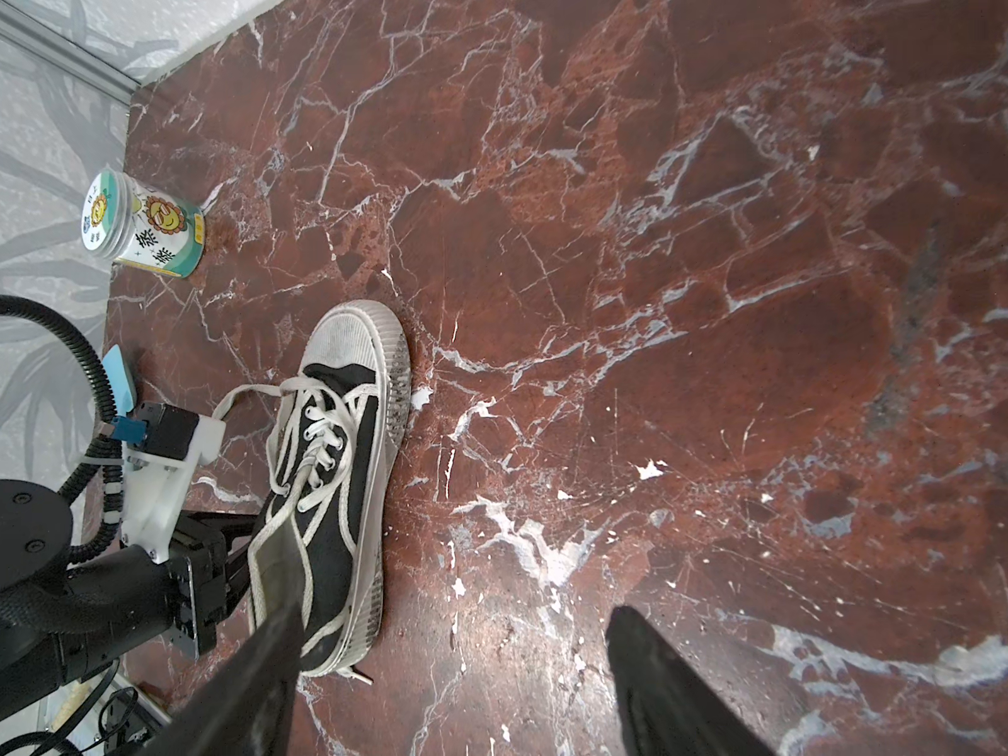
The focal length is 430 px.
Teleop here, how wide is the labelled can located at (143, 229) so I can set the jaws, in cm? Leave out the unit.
7.9
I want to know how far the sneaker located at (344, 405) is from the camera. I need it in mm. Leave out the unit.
291
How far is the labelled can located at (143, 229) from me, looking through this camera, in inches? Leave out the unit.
16.9
